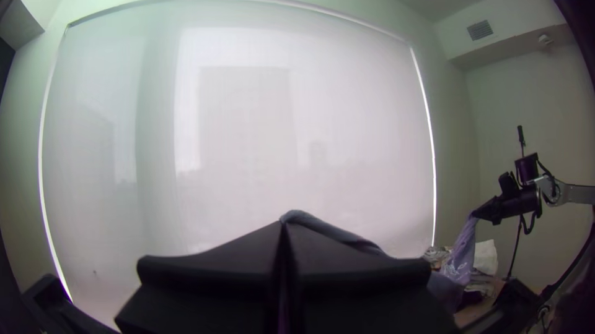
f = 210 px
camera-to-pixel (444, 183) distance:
107 centimeters
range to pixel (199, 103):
63 centimeters
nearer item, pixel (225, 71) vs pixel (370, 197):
pixel (225, 71)
